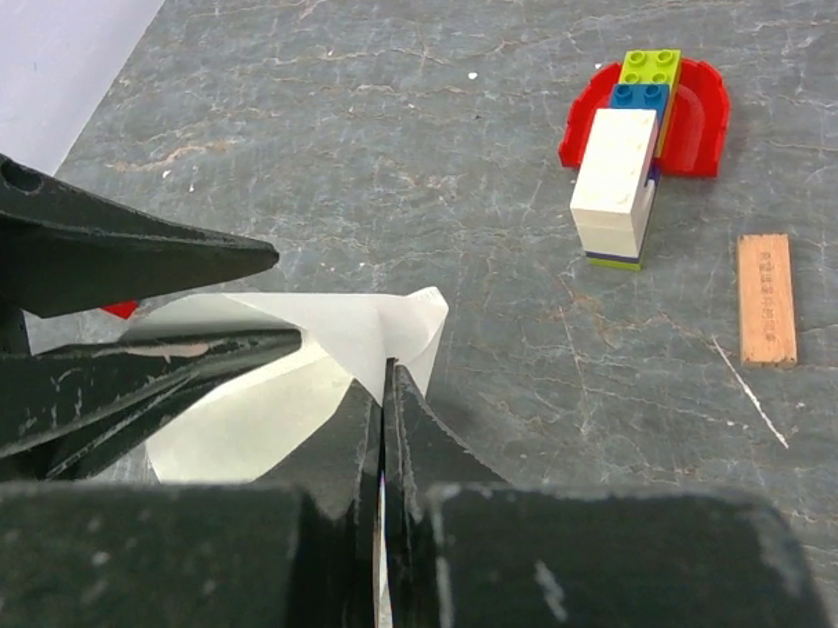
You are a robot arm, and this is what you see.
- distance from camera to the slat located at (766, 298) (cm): 32.3
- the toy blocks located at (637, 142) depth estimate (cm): 31.7
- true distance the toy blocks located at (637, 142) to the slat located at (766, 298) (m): 0.111
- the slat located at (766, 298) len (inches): 2.9
